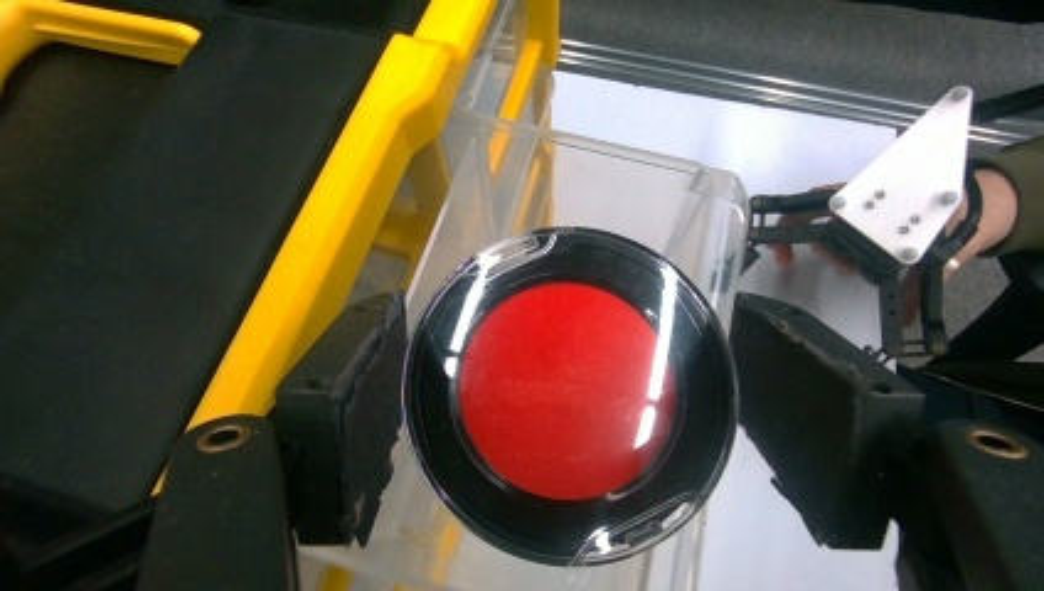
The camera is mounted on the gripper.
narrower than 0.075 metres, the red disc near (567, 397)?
yes

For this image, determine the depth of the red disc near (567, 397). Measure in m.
0.083 metres

